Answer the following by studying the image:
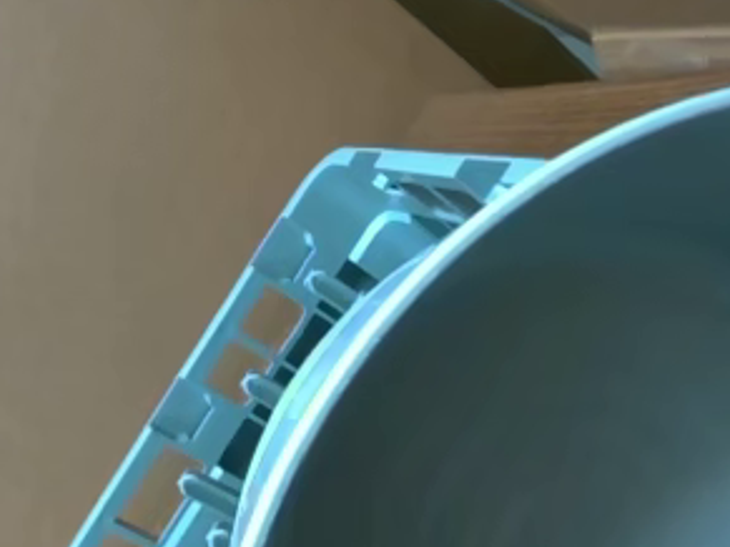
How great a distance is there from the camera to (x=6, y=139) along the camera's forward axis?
1.673ft

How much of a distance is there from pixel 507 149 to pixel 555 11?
10.1 centimetres

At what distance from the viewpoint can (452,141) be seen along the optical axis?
0.57 meters

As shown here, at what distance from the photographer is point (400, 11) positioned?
0.62m

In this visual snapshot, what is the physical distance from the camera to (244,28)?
22.52 inches

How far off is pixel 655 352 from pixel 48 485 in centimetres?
52.0

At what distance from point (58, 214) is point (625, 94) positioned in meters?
0.35

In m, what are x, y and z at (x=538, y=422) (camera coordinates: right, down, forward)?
(0.025, 0.022, 0.126)

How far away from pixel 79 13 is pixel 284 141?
0.17 metres

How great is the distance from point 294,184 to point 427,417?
0.50m

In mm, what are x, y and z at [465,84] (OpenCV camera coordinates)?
(73, -145, 653)

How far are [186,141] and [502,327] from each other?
0.48 m

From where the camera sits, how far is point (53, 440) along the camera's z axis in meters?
0.55

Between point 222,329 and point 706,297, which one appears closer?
point 706,297

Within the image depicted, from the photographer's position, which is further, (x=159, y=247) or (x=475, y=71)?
(x=475, y=71)

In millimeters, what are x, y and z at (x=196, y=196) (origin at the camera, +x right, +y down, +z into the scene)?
(-121, -55, 573)

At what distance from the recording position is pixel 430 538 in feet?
0.40

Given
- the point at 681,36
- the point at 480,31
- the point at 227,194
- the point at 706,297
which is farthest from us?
the point at 480,31

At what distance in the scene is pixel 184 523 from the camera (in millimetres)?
389

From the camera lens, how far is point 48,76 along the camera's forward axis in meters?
0.52

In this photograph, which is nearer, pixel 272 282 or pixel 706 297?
pixel 706 297

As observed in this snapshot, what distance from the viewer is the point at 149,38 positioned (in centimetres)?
54.4

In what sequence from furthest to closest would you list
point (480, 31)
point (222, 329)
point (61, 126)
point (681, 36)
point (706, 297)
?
point (480, 31) → point (61, 126) → point (681, 36) → point (222, 329) → point (706, 297)
